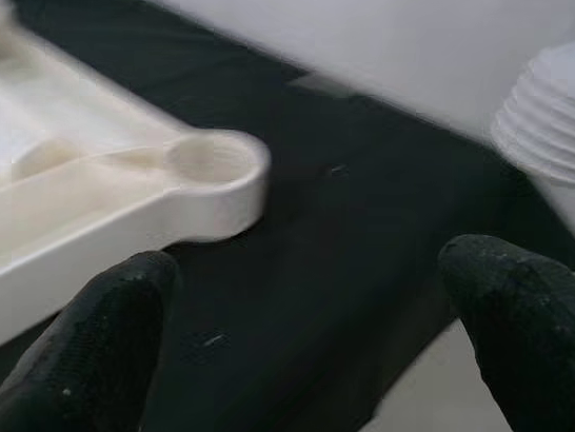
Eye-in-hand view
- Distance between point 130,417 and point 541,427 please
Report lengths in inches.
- 2.6 inches
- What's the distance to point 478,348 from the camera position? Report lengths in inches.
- 3.3 inches
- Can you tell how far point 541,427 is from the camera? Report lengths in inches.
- 2.6 inches
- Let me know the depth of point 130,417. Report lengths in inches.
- 2.9 inches
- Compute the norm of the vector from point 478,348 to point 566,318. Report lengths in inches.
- 0.9 inches
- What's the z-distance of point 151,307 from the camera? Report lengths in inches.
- 3.3 inches
